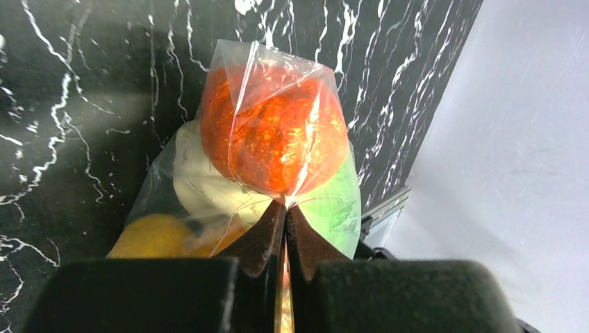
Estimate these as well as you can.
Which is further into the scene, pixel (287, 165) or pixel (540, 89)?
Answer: Pixel (540, 89) is deeper.
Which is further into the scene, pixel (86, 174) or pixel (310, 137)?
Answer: Pixel (86, 174) is deeper.
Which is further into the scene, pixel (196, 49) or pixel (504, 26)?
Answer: Pixel (504, 26) is deeper.
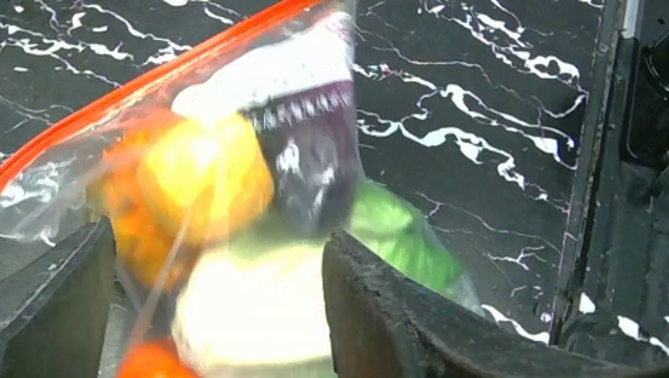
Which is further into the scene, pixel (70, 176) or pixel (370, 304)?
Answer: Pixel (70, 176) is deeper.
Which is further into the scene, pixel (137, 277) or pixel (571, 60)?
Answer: Pixel (571, 60) is deeper.
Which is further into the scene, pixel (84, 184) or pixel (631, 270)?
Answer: Pixel (631, 270) is deeper.
